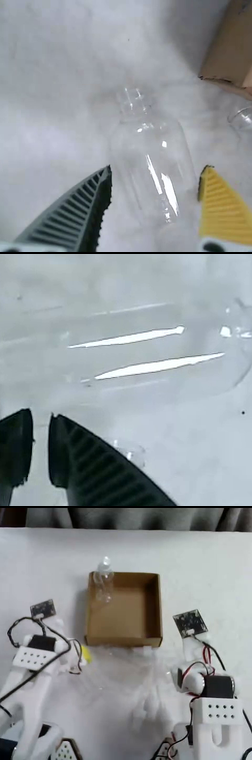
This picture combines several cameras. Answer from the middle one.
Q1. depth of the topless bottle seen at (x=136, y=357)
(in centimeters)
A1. 21

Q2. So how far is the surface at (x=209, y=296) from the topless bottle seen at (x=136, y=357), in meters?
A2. 0.04

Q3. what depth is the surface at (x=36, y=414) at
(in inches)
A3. 8

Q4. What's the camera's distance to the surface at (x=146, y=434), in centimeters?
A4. 21

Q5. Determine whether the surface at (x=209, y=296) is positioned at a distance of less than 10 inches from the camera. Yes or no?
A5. Yes.

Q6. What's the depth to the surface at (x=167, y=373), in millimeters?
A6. 209

